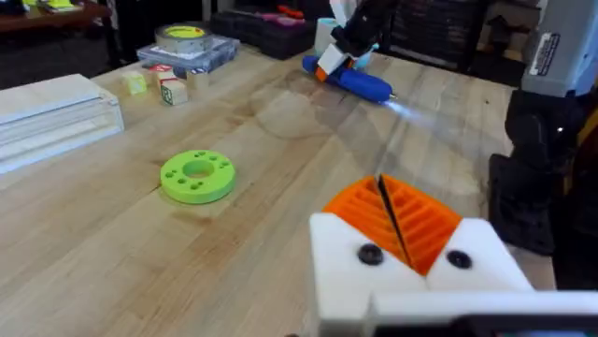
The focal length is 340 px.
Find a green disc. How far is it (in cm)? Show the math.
Position in the image: (198, 171)
Edges: (161, 176), (234, 176)
Apparent span = 234 − 161 = 73 px
Actual span ≈ 8.6 cm
Depth = focal length × actual span / apparent span = 340 × 8.6 / 73 = 40.1 cm
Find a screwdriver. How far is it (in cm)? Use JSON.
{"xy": [364, 84], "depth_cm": 65.8}
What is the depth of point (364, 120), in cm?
61.1
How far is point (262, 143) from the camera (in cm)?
51.7
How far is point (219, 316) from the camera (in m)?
0.294
